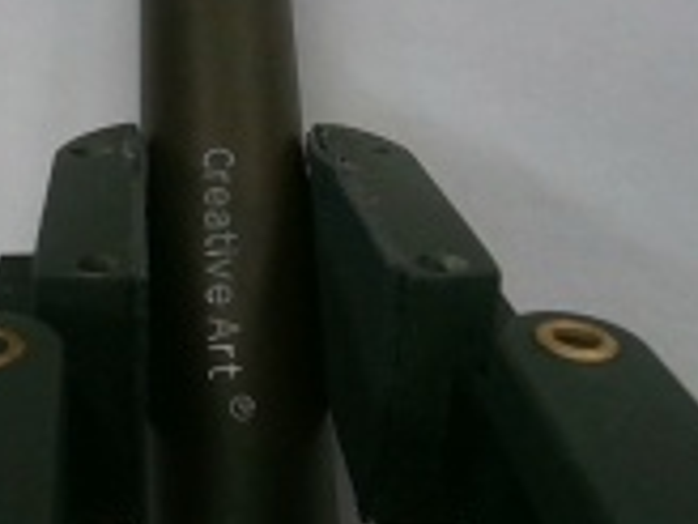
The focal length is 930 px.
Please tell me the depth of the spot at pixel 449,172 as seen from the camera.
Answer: Depth: 0.119 m.
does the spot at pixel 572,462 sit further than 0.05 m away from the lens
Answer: Yes
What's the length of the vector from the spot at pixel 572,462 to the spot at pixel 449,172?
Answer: approx 0.059 m
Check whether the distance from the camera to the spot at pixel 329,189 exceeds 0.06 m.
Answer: Yes
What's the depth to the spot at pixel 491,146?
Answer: 0.119 m, roughly.
